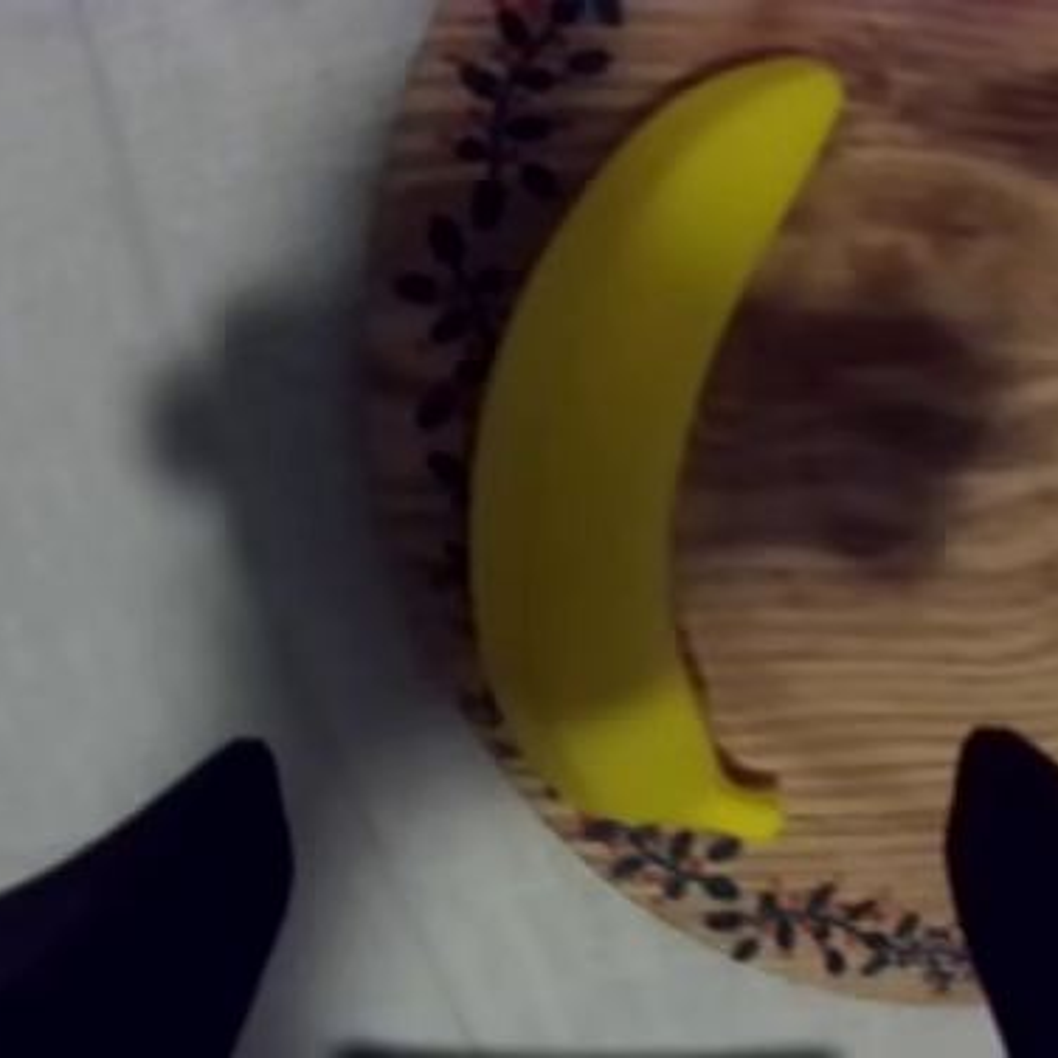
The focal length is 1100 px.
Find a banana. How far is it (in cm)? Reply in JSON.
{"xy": [665, 232], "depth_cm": 16.3}
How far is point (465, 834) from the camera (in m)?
0.231
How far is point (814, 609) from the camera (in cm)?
22.0
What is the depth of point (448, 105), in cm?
18.0
